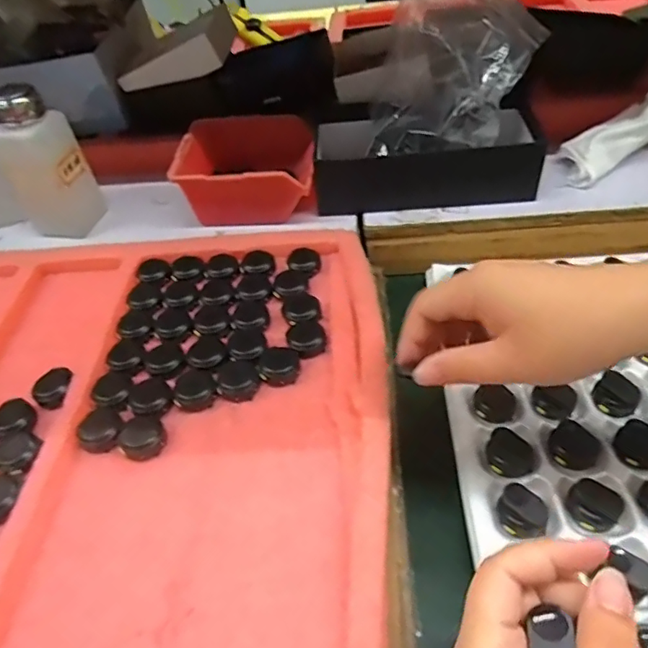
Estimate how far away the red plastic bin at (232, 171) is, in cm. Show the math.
Edges: (167, 171), (313, 171)
Actual size ≈ 14.2 cm
Apparent size = 313 - 167 = 146 px
Focal length ≈ 540 px
Distance from the camera = focal length × actual size / apparent size = 540 × 14.2 / 146 = 52.5 cm
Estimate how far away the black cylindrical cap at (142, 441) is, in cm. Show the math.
Edges: (117, 438), (166, 438)
Actual size ≈ 3.2 cm
Apparent size = 166 - 117 = 49 px
Distance from the camera = focal length × actual size / apparent size = 540 × 3.2 / 49 = 35.3 cm
